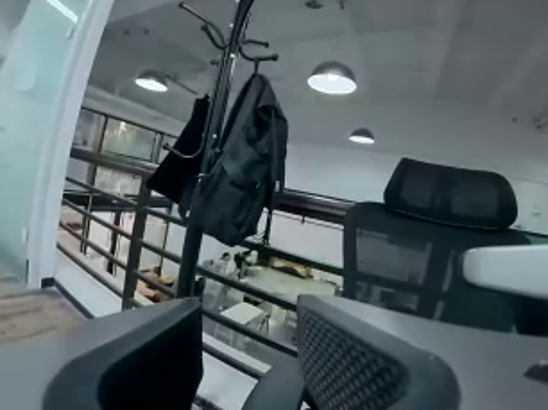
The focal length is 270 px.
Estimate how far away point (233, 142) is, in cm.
60.6
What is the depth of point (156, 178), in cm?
77.4
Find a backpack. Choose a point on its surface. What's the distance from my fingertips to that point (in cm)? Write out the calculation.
Where the fingertips would meet: at (268, 292), depth ≈ 11.0 cm
Backpack: at (244, 178), depth ≈ 56.7 cm
Ahead = object depth - fingertip depth = 56.7 - 11.0 = 45.7 cm
Right of the fingertips ≈ -2.1 cm
Down from the fingertips ≈ -3.3 cm
Straight-line distance = √(ahead² + right² + down²) = √(45.7² + (-2.1)² + (-3.3)²) = 45.9 cm
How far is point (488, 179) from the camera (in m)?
0.572
